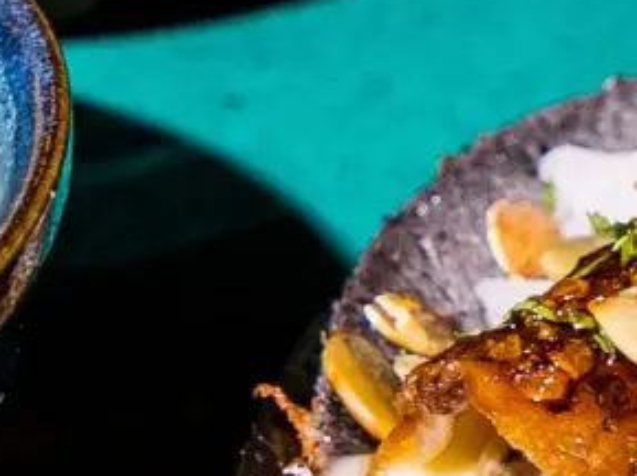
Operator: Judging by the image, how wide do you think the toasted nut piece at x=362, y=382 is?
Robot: I'd say 0.010 m.
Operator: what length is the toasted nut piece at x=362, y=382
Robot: I'd put the toasted nut piece at x=362, y=382 at 0.018 m.
